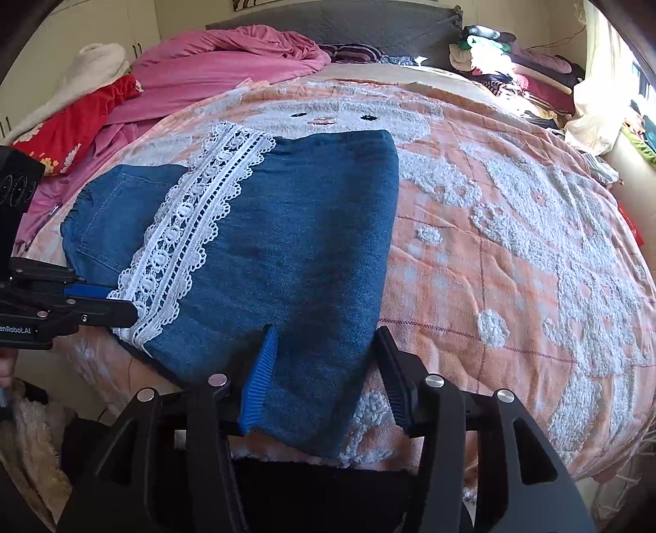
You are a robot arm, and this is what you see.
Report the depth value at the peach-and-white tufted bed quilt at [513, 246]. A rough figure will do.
15cm
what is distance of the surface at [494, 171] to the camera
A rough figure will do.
21cm
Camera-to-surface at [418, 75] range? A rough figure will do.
82cm
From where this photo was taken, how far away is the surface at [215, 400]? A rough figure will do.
6cm
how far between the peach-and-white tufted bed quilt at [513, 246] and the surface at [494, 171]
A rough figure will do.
12cm
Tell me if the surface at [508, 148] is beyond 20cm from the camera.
yep
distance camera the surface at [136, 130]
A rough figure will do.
46cm
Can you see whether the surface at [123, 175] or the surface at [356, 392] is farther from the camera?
the surface at [123, 175]
